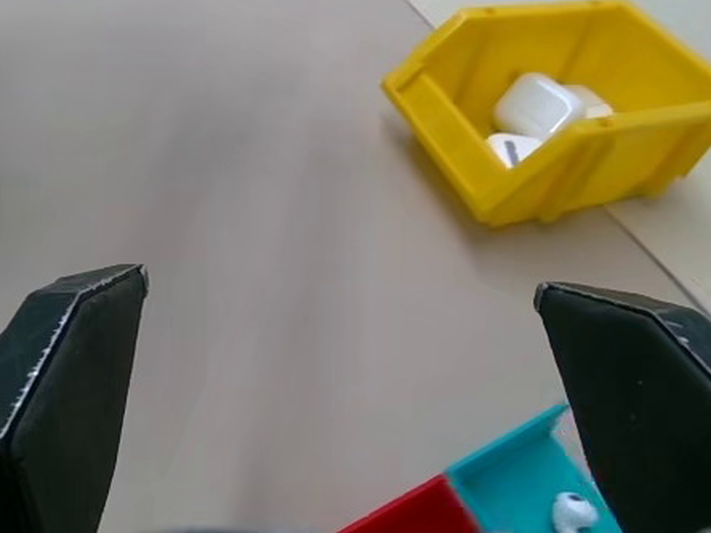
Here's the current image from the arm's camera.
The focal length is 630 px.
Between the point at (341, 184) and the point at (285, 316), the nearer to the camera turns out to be the point at (285, 316).
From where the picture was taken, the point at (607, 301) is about 8.6 cm away.
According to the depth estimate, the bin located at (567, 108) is 39.1 cm from the camera.
